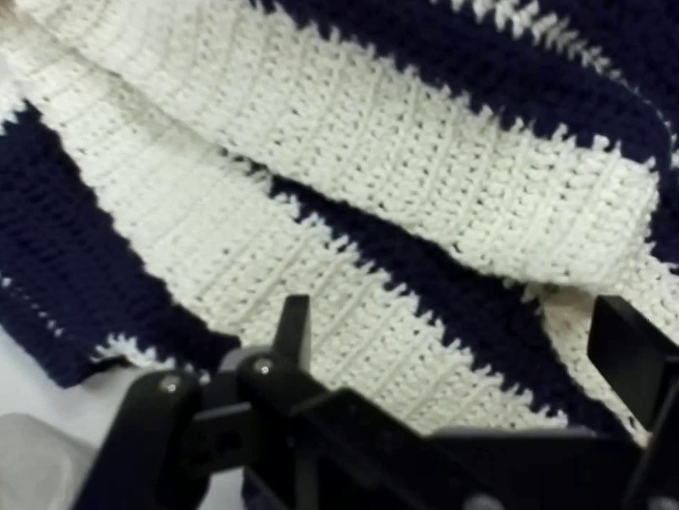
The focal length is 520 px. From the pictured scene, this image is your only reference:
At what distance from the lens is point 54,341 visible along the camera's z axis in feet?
0.74

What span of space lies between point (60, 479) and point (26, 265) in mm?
95

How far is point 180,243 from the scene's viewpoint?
8.30 inches

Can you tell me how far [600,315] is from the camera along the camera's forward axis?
0.503 feet

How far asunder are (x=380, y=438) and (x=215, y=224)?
0.14 metres

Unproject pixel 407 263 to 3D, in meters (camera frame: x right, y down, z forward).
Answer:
(0.027, 0.003, 0.204)

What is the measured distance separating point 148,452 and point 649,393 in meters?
0.12

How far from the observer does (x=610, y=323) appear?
148 mm

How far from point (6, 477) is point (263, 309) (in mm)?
145

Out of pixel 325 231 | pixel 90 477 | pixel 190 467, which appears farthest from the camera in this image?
pixel 325 231

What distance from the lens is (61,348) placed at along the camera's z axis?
22.4 cm

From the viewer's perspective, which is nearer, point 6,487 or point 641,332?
point 641,332

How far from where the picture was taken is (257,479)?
11.2 cm

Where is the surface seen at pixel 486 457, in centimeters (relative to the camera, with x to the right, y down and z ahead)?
(2.5, 3.5, 8.9)

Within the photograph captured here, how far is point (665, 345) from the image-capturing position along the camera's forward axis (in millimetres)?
126

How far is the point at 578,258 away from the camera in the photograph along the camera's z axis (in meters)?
0.17

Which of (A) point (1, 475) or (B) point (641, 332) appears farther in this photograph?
(A) point (1, 475)

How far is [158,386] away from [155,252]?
117 mm

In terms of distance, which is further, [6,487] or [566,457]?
[6,487]

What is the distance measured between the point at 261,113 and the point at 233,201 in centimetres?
3.7

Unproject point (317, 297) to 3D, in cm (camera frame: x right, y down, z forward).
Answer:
(-0.9, 1.6, 20.4)

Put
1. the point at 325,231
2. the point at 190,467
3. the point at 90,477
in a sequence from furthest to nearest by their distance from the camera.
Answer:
the point at 325,231 > the point at 190,467 > the point at 90,477

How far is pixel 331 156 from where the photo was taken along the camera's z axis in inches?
7.64
